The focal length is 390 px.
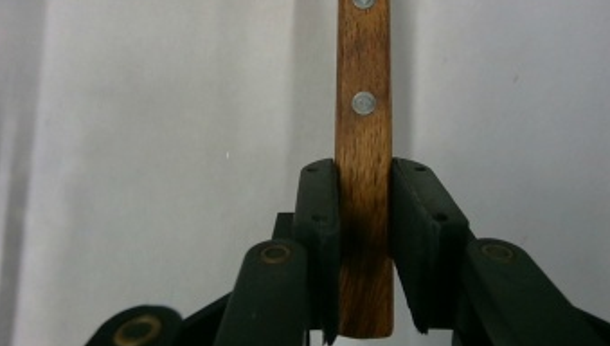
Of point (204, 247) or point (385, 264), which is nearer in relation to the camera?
point (385, 264)

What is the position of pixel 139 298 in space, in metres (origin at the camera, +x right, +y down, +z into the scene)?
(-0.058, 0.044, 0.142)

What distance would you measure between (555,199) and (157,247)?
13.6 centimetres

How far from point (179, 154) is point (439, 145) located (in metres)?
0.090

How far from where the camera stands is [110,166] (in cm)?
14.4

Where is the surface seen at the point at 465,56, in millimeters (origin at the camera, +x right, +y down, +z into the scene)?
(53, -39, 126)

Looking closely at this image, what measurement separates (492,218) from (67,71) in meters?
0.158

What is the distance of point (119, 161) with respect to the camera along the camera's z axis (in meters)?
0.143

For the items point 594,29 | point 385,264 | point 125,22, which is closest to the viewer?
point 385,264

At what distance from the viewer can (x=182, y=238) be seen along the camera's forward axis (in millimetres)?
140

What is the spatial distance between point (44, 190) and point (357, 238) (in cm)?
12.3

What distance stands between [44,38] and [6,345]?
0.366 feet

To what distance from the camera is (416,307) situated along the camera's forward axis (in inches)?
2.84

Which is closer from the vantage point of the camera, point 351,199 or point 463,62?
point 351,199

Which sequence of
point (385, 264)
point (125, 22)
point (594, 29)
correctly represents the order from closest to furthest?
point (385, 264), point (594, 29), point (125, 22)

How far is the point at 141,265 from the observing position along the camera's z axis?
14.2 centimetres

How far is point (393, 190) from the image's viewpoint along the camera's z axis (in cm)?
8.5

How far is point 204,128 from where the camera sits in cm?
13.9

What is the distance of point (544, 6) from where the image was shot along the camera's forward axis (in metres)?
0.122

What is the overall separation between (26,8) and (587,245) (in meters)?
0.213

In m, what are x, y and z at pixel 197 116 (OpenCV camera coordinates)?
(-0.038, -0.020, 0.139)

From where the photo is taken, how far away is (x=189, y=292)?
0.139 meters
